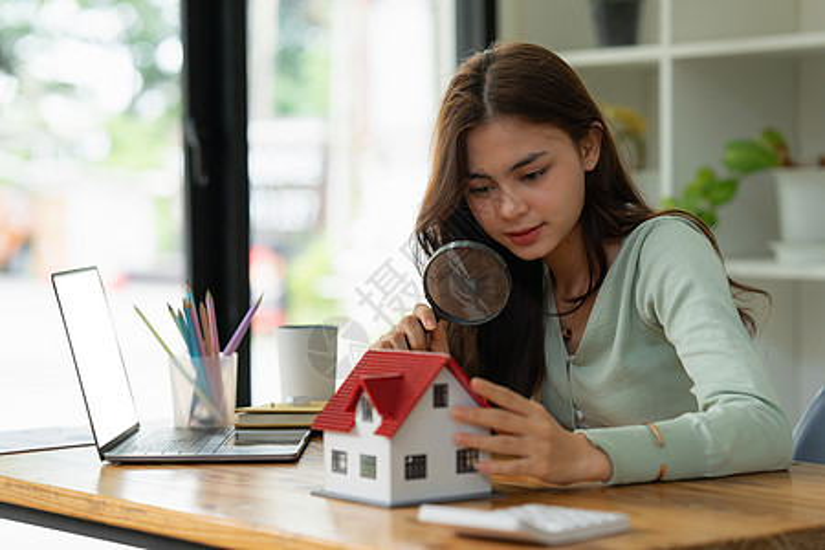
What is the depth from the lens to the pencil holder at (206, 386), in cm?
183.1
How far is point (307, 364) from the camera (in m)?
1.928
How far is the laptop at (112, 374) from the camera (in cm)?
168.9
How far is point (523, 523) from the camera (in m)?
1.130
